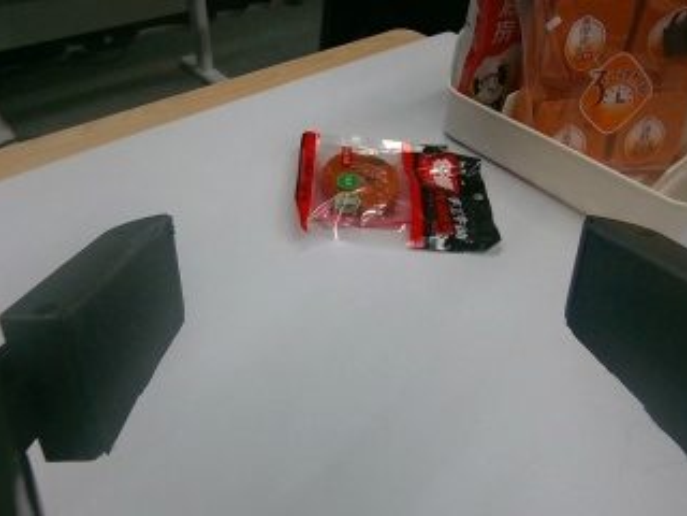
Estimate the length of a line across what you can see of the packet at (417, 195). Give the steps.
Real size: about 15.2 cm
Edges: (296, 181), (488, 204)
Apparent size = sqrt((488 - 296)^2 + (204 - 181)^2) = 193 px
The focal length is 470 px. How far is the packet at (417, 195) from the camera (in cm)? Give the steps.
Distance = focal length * real size / apparent size = 470 * 15.2 / 193 = 37.0 cm
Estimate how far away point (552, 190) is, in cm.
38.6
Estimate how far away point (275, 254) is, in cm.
32.1
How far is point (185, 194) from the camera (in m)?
0.357
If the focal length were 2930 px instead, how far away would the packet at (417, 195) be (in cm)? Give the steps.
Distance = focal length * real size / apparent size = 2930 * 15.2 / 193 = 230.8 cm
